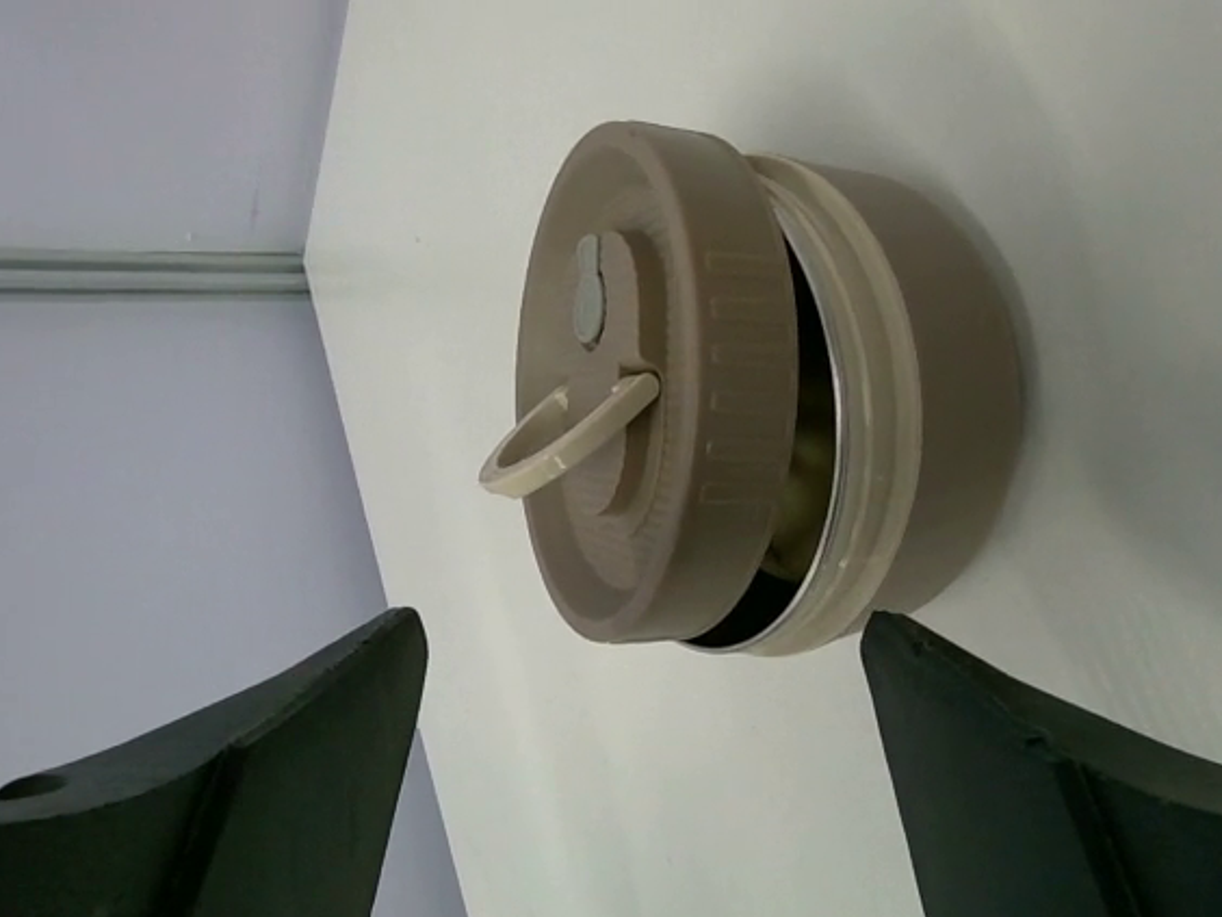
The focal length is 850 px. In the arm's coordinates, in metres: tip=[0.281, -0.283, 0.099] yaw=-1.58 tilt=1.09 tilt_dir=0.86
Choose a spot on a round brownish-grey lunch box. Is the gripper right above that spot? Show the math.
Round brownish-grey lunch box: at (930, 391)
Spot straight below the gripper: (823, 595)
Error right in the image ≈ 0.009 m
Error up in the image ≈ 0.041 m
Image right, in the arm's axes = (cos(yaw), sin(yaw)) = (cos(-1.58), sin(-1.58)) = (-0.009, -1.000)
Image up, in the arm's axes = (-sin(yaw), cos(yaw)) = (1.000, -0.009)
Move = error right × image right + error up × image up = 0.009 × (-0.009, -1.000) + 0.041 × (1.000, -0.009) = (0.041, -0.009) m
New position = tip + move = (0.281, -0.283) + (0.041, -0.009) = (0.322, -0.292) m
Distance to move = √(0.041² + (-0.009)²) = 0.042 m
Lined up (within 0.02 m)? 0.042 ≥ 0.02, so no
